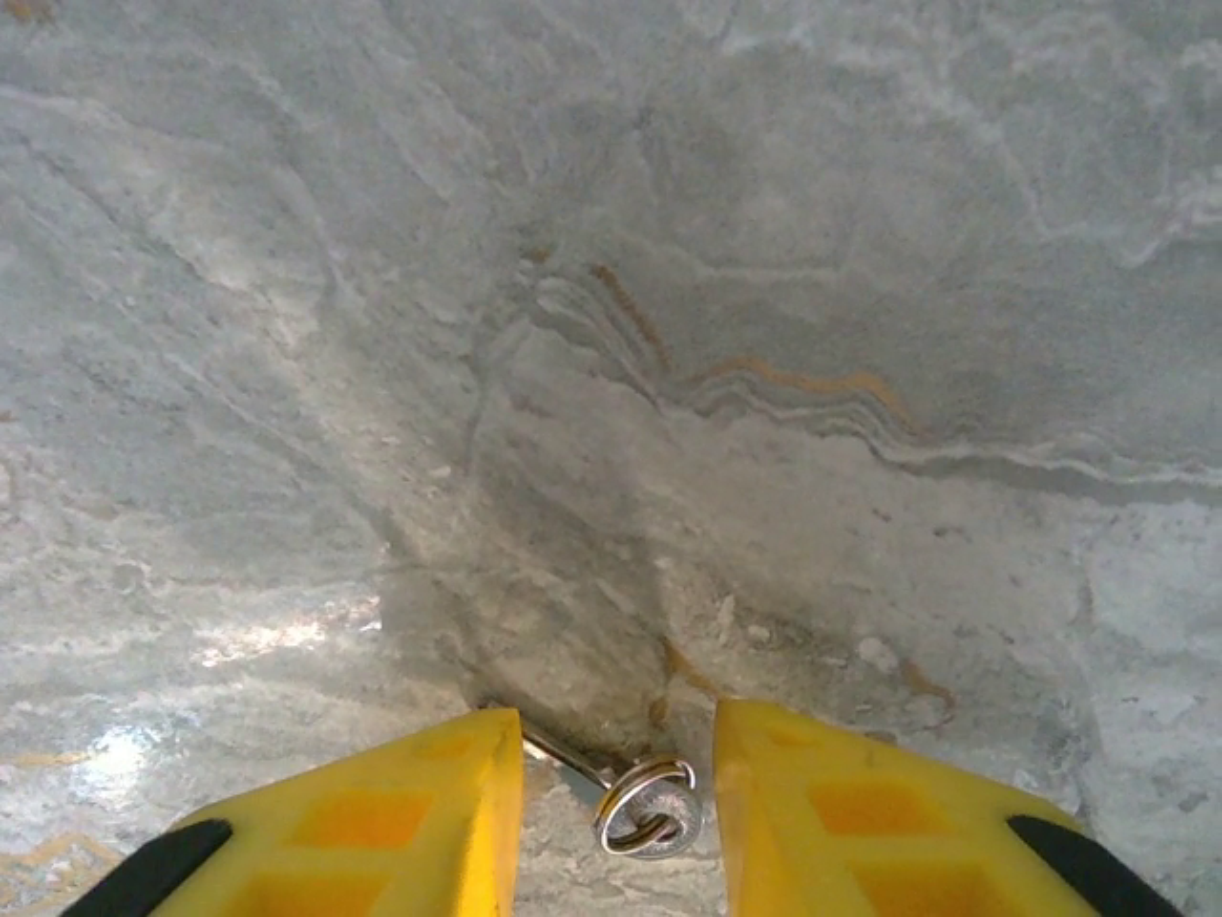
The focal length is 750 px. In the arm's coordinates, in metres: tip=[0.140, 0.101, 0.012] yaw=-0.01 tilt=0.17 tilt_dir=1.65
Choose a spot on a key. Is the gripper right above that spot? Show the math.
Key: pixel (642, 805)
Going straight down, the gripper lands at: (622, 722)
Error right in the picture ≈ 0.003 m
Error up in the picture ≈ -0.013 m
Picture right, in the arm's axes = (cos(yaw), sin(yaw)) = (cos(-0.01), sin(-0.01)) = (1.000, -0.010)
Picture up, in the arm's axes = (-sin(yaw), cos(yaw)) = (0.010, 1.000)
Move = error right · picture right + error up · picture up = 0.003 · (1.000, -0.010) + (-0.013) · (0.010, 1.000) = (0.003, -0.013) m
Goal = tip + move = (0.140, 0.101) + (0.003, -0.013) = (0.143, 0.088) m
Length of the move = √(0.003² + (-0.013)²) = 0.013 m
Lined up (within 0.02 m)? 0.013 < 0.02, so yes
